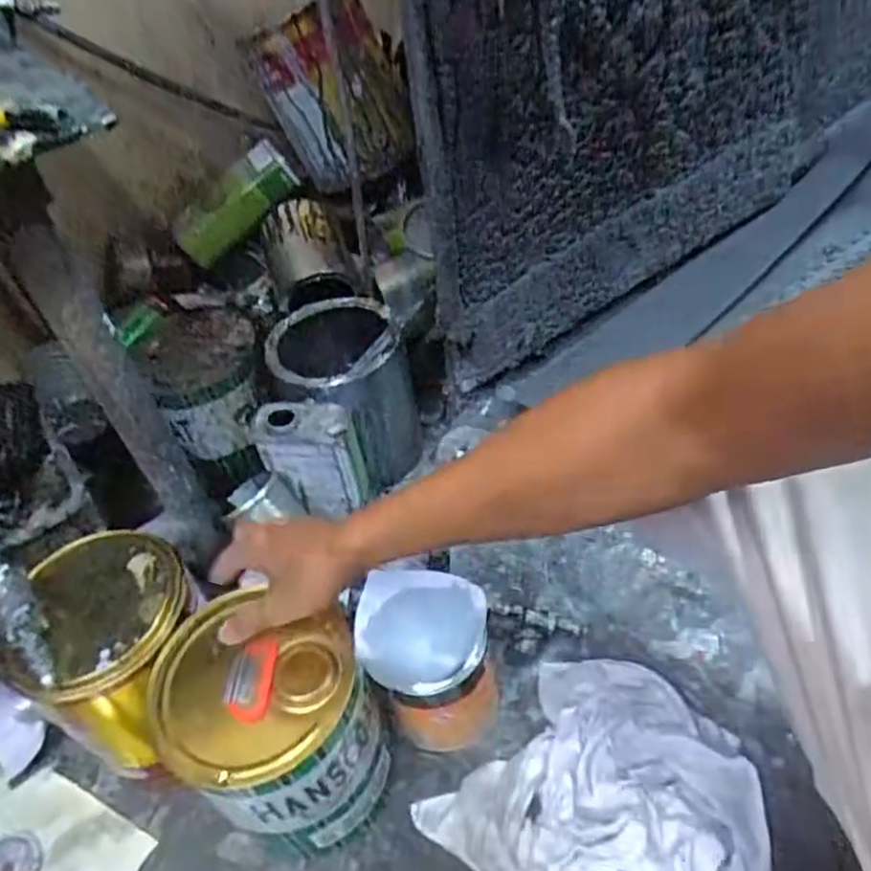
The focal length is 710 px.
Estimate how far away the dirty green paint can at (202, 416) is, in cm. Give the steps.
Edges: (173, 310), (263, 471)
Actual size ≈ 24.1 cm
Size in the image = √((263 − 173)² + (471 − 310)²) = 184 px
Depth = focal length × actual size ÷ size in the image = 710 × 24.1 ÷ 184 = 93.0 cm
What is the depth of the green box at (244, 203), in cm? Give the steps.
Edges: (182, 250), (285, 157)
Actual size ≈ 18.7 cm
Size in the image = √((285 − 182)² + (250 − 157)²) = 139 px
Depth = focal length × actual size ÷ size in the image = 710 × 18.7 ÷ 139 = 95.5 cm
